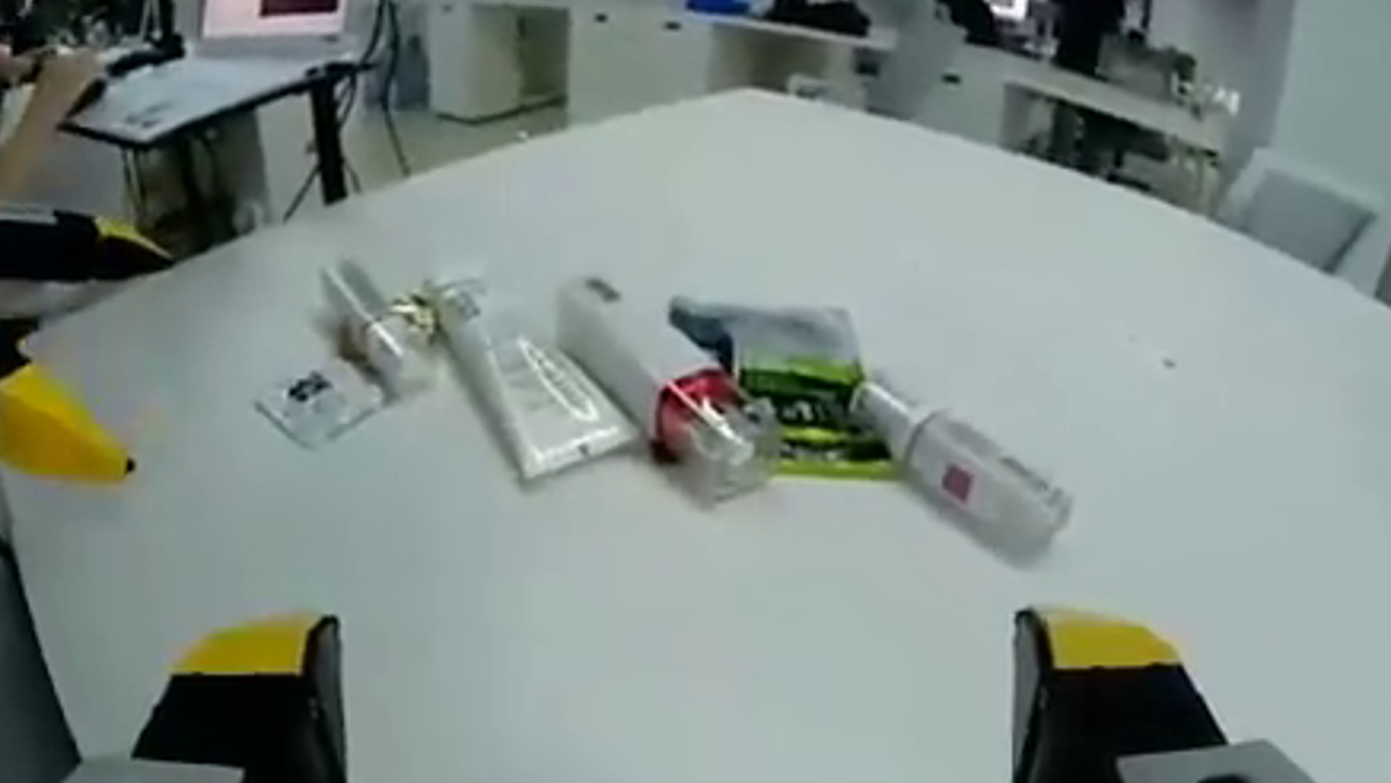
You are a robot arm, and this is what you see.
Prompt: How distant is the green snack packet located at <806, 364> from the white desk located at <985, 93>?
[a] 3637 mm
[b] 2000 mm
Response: [b]

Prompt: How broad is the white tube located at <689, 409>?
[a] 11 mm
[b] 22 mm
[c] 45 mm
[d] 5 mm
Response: [c]

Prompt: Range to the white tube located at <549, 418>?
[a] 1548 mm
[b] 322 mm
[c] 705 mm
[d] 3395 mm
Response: [b]

